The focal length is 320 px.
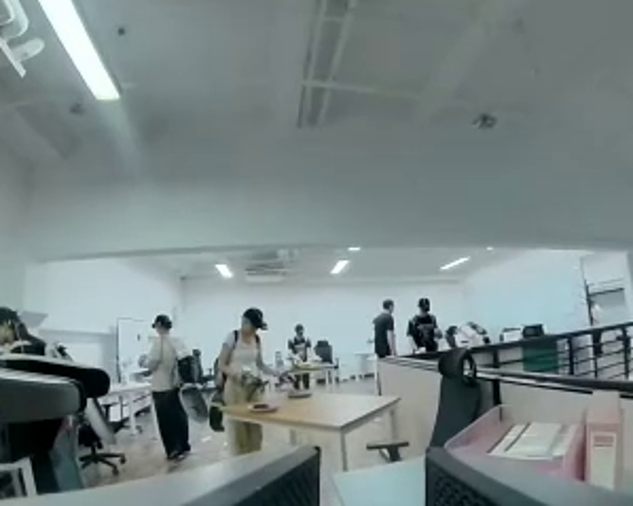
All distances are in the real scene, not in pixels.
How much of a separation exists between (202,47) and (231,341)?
2.340 meters

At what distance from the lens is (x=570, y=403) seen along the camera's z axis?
2.649 ft

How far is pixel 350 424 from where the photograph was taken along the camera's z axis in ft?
5.480

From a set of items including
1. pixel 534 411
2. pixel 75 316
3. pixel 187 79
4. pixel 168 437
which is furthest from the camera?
pixel 75 316

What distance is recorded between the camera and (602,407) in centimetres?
39.3

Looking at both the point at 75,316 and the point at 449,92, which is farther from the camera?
the point at 75,316

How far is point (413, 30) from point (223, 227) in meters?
2.339

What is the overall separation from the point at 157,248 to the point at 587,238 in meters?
5.049

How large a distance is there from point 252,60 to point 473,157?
2.520 metres

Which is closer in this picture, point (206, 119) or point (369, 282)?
point (206, 119)

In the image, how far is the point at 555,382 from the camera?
36.06 inches

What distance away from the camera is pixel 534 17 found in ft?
6.148

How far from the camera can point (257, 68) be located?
250.3 cm

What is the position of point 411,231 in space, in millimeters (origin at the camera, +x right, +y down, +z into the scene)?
(966, -230, 3157)

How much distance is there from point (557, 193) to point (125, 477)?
19.138 ft

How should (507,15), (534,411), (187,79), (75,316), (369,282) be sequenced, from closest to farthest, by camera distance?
1. (534,411)
2. (507,15)
3. (187,79)
4. (75,316)
5. (369,282)

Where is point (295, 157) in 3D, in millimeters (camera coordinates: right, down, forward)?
(-223, -963, 3222)

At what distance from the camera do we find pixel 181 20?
6.403 feet

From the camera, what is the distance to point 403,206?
320.6 cm

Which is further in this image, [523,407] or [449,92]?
[449,92]

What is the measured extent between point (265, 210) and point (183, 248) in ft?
2.769

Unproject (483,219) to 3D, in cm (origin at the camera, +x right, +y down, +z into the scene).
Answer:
(184.7, -41.6, 324.7)

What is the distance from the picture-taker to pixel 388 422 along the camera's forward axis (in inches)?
82.41
